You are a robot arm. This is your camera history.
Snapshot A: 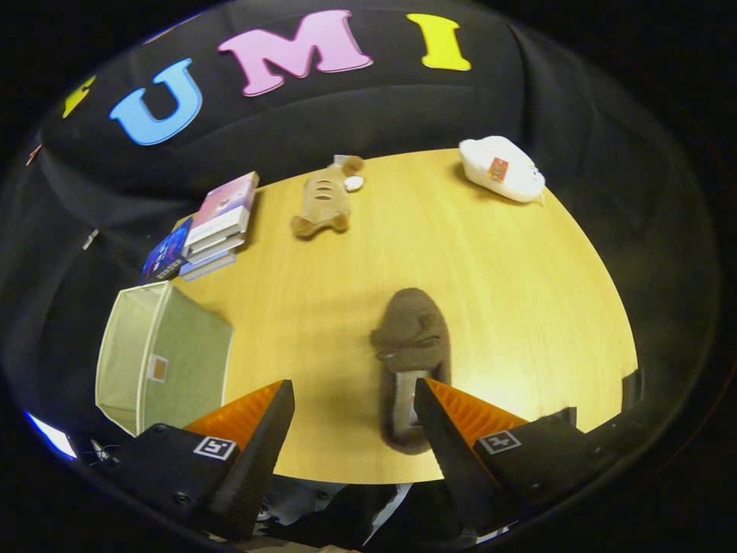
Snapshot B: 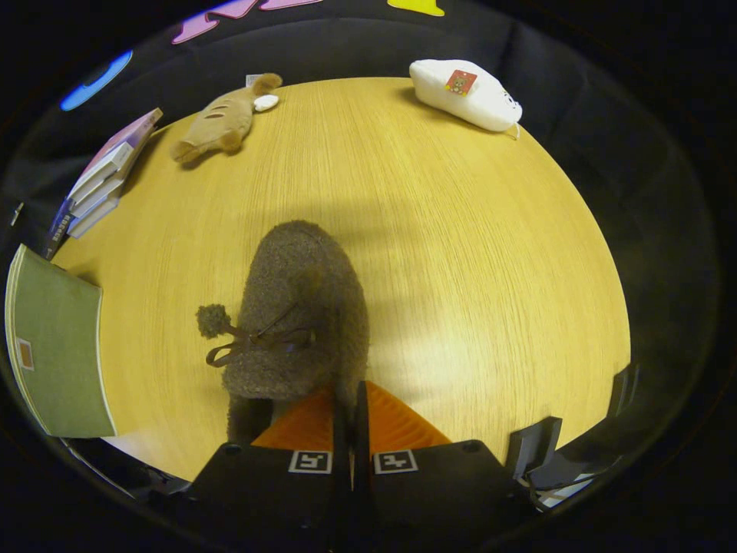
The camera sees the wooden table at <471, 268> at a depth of 0.22 m.
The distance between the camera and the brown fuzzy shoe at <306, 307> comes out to 0.15 m.
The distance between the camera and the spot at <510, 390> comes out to 0.18 m.
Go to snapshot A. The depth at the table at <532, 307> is 0.32 m.
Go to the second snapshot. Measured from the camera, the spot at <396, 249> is 0.23 m away.
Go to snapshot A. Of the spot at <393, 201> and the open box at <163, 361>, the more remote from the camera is the spot at <393, 201>.
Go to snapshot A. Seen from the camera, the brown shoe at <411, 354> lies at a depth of 0.25 m.
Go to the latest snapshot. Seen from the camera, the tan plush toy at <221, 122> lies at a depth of 0.25 m.
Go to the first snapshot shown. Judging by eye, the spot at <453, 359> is 0.31 m from the camera.
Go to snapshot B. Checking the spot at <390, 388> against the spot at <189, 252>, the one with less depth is the spot at <390, 388>.
